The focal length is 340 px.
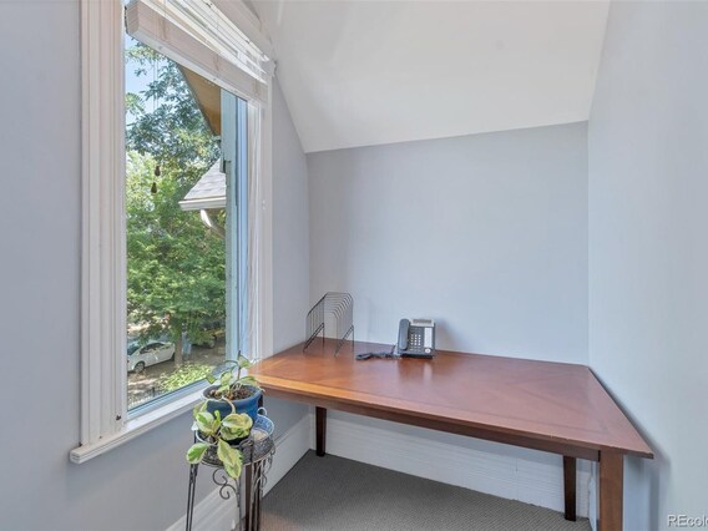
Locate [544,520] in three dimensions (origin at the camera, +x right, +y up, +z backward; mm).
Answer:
(898, -1207, -1637)

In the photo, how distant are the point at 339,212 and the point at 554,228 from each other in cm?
117

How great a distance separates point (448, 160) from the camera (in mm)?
1893

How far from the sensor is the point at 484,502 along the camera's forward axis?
1.75 metres

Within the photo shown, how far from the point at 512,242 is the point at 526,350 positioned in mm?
558

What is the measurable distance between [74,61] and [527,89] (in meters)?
1.75

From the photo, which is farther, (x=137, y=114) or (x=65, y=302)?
(x=137, y=114)

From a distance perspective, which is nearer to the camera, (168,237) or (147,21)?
(147,21)

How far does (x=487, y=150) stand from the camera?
5.95 feet

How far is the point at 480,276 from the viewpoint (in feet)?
6.02

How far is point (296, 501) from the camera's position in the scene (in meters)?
1.75

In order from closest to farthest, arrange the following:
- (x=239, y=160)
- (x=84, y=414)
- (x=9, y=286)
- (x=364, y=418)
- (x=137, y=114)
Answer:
(x=9, y=286), (x=84, y=414), (x=137, y=114), (x=239, y=160), (x=364, y=418)

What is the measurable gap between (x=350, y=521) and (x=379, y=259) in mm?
1333

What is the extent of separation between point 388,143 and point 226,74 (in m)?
0.93

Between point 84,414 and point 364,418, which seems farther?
point 364,418

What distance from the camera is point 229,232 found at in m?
1.68

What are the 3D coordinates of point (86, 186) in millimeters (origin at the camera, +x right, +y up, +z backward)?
(-789, 234, -996)

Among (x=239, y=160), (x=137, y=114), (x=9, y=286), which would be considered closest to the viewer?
(x=9, y=286)

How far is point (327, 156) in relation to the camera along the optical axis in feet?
7.08

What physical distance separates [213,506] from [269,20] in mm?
2290

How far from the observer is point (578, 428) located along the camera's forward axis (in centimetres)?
108

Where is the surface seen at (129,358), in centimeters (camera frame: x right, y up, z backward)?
(-79, -33, -119)

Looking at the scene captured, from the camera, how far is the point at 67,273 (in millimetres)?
971
